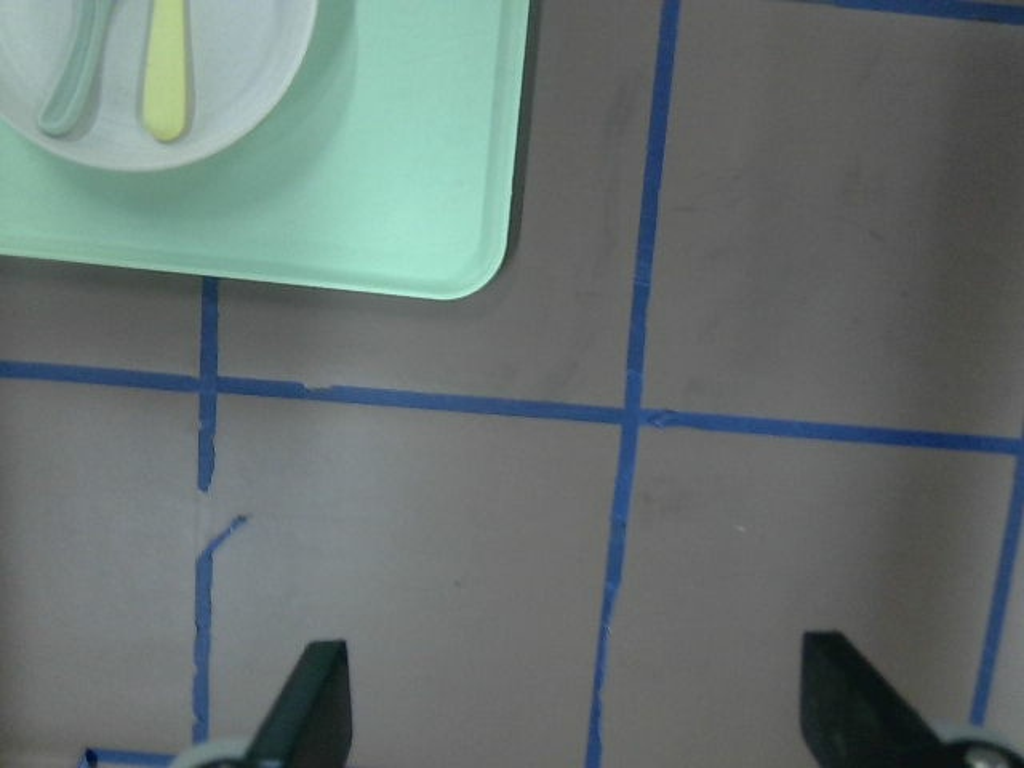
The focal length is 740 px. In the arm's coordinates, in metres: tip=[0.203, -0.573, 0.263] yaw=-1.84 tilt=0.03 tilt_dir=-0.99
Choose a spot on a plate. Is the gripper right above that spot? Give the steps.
Plate: pixel (247, 52)
Going straight down, the gripper lands at: (530, 448)
Offset right in the picture ≈ -0.146 m
Offset up in the picture ≈ 0.220 m
Picture right, in the arm's axes = (cos(yaw), sin(yaw)) = (cos(-1.84), sin(-1.84)) = (-0.266, -0.964)
Picture up, in the arm's axes = (-sin(yaw), cos(yaw)) = (0.964, -0.266)
Move = offset right · picture right + offset up · picture up = -0.146 · (-0.266, -0.964) + 0.220 · (0.964, -0.266) = (0.251, 0.082) m
Goal = tip + move = (0.203, -0.573) + (0.251, 0.082) = (0.454, -0.491) m
Distance to move = √(0.251² + 0.082²) = 0.264 m
Lined up (within 0.02 m)? 0.264 ≥ 0.02, so no
